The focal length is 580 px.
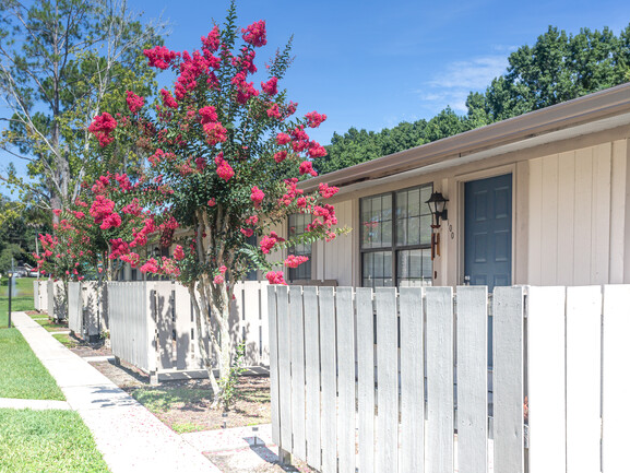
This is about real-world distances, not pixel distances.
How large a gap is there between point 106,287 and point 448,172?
6.37 m

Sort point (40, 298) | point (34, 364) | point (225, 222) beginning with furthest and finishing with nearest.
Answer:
point (40, 298) > point (34, 364) > point (225, 222)

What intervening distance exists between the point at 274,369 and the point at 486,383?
1893 mm

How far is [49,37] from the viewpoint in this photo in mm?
21290

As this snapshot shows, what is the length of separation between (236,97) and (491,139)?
2.36m

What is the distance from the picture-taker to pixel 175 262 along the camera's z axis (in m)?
5.35

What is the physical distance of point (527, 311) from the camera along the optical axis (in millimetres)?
2057

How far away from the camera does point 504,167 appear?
6.11 m

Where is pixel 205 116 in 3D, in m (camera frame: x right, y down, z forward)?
(-0.89, -0.98, 4.74)

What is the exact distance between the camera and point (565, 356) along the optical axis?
2.11 m

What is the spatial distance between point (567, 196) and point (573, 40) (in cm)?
2301

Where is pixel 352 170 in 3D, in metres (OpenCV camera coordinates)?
(0.48, -0.85, 7.52)

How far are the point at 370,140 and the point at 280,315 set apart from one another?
114ft

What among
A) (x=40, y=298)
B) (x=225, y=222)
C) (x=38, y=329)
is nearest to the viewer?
(x=225, y=222)

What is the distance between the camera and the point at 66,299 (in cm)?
1498

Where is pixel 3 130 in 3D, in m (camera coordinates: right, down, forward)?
(-10.50, -3.57, 19.49)

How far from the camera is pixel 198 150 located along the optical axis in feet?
17.2

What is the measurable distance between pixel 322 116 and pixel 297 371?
8.79ft

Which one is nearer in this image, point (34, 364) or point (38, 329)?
point (34, 364)

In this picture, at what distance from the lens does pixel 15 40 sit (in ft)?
69.1

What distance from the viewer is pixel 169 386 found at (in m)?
6.50

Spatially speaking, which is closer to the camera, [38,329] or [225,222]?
[225,222]
